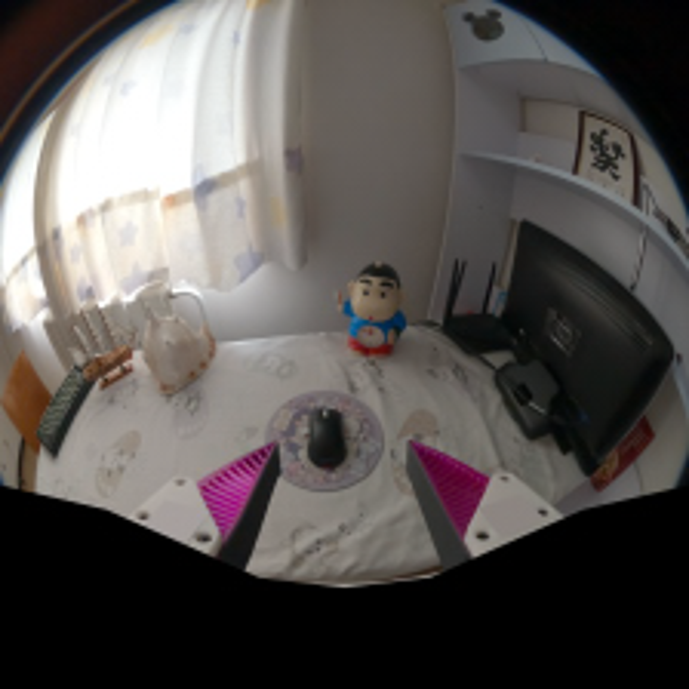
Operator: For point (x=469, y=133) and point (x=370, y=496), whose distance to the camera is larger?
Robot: Point (x=469, y=133)
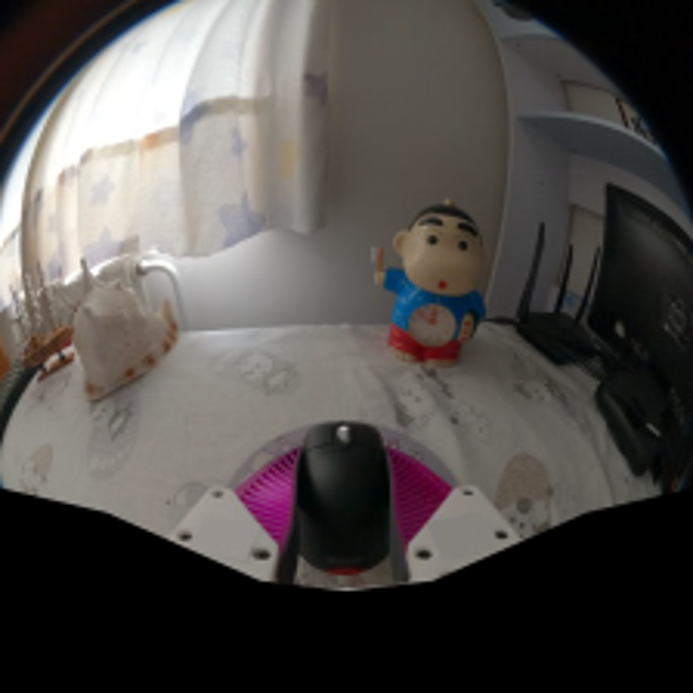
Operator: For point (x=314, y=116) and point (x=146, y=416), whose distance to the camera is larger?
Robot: Point (x=314, y=116)
